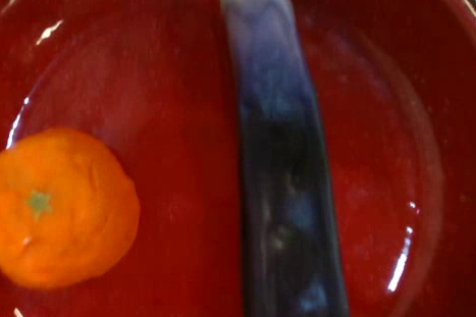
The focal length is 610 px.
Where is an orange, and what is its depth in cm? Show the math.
Location: (53, 208)
Edge pixels: (16, 145), (96, 276)
Size in the image = sqrt((96 - 16)**2 + (276 - 145)**2) = 153 px
Physical size ~ 5.8 cm
Depth = focal length * physical size / size in the image = 610 * 5.8 / 153 = 23.1 cm
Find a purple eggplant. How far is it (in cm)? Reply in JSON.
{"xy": [288, 251], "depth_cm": 23.3}
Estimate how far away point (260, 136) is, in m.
0.24
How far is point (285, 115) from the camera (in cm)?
23.4
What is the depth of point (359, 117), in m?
0.26
